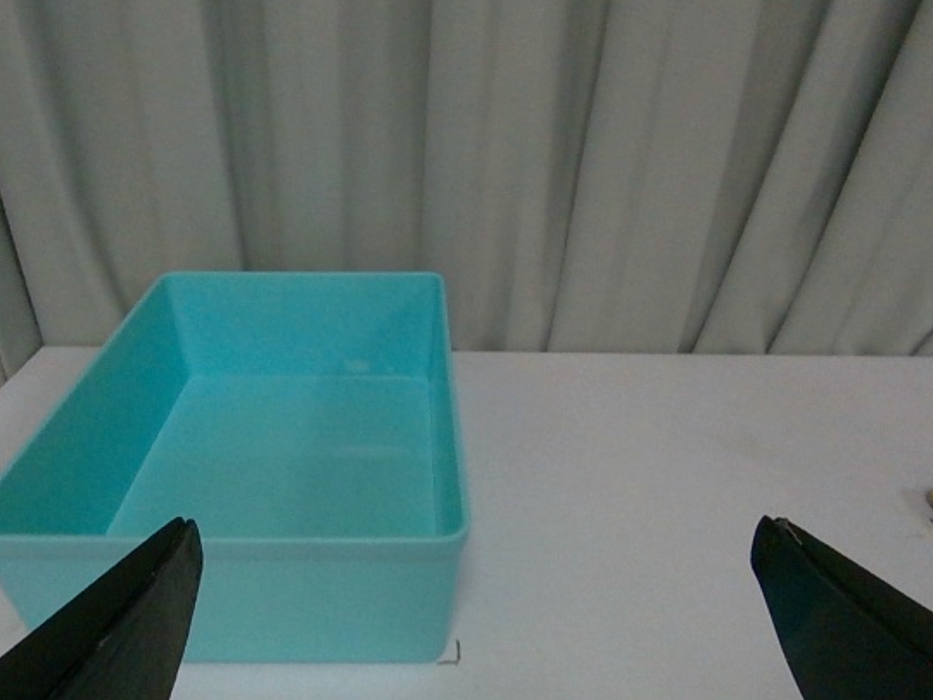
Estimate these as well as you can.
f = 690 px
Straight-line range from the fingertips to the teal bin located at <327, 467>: 0.432 m.
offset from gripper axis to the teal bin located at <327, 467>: Left by 0.067 m, then down by 0.252 m.
